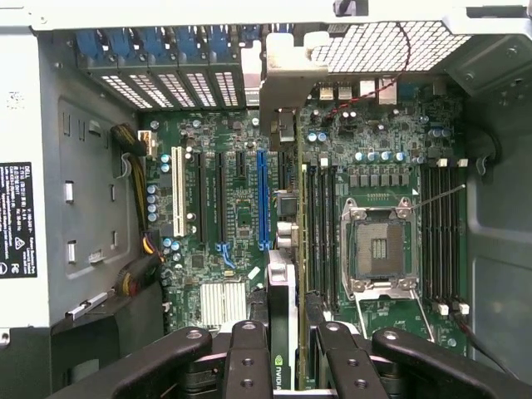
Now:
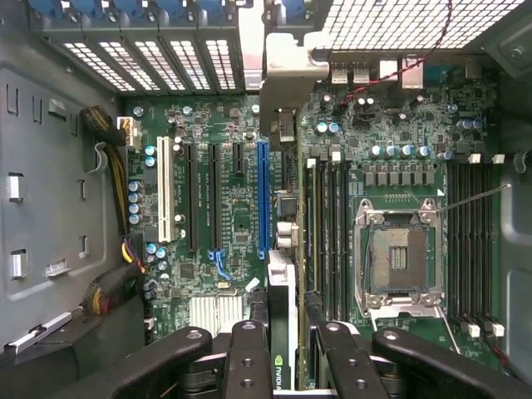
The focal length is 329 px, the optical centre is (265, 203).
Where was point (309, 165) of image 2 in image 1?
[301, 170]
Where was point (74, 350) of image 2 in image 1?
[115, 318]
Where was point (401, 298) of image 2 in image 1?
[382, 283]
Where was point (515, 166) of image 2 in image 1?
[477, 169]
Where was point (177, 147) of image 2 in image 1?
[188, 155]
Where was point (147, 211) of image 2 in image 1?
[163, 210]
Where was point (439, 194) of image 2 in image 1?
[413, 193]
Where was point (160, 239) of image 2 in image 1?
[175, 234]
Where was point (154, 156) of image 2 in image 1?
[168, 163]
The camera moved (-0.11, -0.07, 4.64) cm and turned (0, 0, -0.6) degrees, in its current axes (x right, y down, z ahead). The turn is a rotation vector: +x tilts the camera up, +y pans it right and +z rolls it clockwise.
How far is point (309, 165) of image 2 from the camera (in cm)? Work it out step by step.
Same point in image 1: (301, 170)
Lens distortion: small
With the camera's turn undone = (301, 170) rotated by (0, 0, 0.6) degrees = (301, 170)
Shift in x = 301 - 309 = -8 px, too small to triangulate
Estimated depth ≈ 26.0 cm
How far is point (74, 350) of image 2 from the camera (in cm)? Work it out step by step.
Same point in image 1: (115, 318)
Lens distortion: small
With the camera's turn undone = (115, 318) rotated by (0, 0, 0.6) degrees = (114, 316)
Shift in x = 114 - 74 = 40 px
Pixels from centre = 114 - 265 = -151 px
Depth = (focal length * move right - pixels from centre * move ahead) / shift = (329 * (-0.11) - (-151) * 4.64) / 40 = (-36.19 - (-700.64)) / 40 = 664.45 / 40 = 16.6 cm
